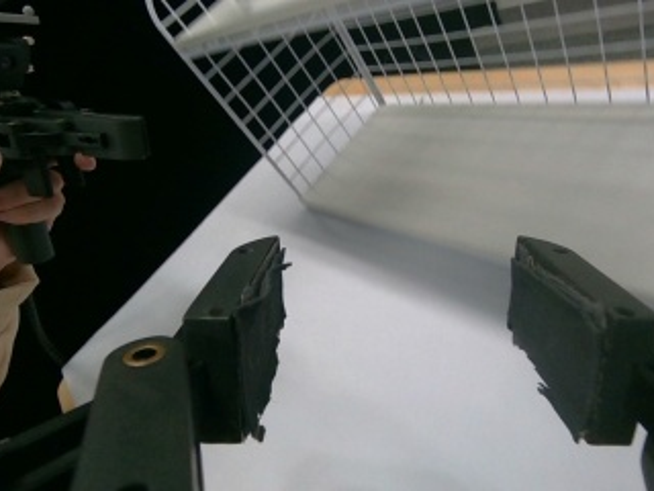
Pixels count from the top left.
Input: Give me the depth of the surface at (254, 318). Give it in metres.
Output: 0.078 metres.
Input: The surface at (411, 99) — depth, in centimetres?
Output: 48.6 centimetres.
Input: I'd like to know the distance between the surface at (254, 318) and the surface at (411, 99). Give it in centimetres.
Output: 45.6 centimetres.
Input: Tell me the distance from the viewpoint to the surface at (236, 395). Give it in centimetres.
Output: 7.4 centimetres.
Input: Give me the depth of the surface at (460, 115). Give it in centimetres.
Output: 41.5 centimetres.
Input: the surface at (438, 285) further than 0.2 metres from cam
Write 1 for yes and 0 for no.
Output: 1
